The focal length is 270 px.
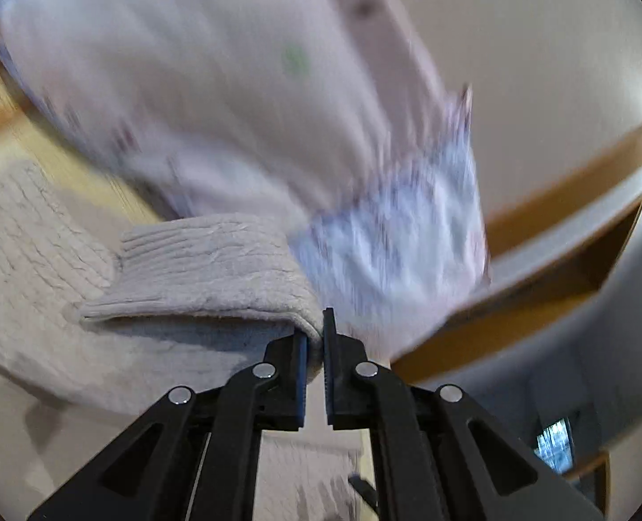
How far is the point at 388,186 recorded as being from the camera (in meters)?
0.338

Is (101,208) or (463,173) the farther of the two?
(463,173)

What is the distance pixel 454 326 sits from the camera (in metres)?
1.664

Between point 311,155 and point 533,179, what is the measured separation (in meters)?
0.524

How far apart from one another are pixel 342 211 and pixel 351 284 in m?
0.100

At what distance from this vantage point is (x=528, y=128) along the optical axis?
0.354 metres

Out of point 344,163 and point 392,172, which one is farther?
point 392,172

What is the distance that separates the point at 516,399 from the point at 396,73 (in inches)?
145.91

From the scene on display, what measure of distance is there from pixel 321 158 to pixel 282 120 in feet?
0.201

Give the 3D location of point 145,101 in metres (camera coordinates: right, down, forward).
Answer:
(-0.136, -0.122, 0.152)

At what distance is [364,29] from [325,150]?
12.5cm

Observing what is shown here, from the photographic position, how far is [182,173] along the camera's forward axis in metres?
0.213

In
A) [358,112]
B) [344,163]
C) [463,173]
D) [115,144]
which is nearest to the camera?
[115,144]

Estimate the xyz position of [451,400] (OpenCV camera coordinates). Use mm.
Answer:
(36, 39, 62)

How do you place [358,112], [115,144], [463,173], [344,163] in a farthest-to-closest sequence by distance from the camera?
[463,173] > [344,163] > [358,112] > [115,144]

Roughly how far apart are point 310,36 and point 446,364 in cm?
185.0

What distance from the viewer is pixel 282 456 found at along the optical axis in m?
0.247

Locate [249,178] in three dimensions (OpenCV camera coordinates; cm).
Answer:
(-6.9, -7.9, 24.9)

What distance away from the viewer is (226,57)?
0.146 metres

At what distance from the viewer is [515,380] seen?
2177 millimetres

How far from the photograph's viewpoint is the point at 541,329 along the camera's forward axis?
1316 mm

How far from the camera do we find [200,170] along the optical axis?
220 mm

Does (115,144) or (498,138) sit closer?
(115,144)
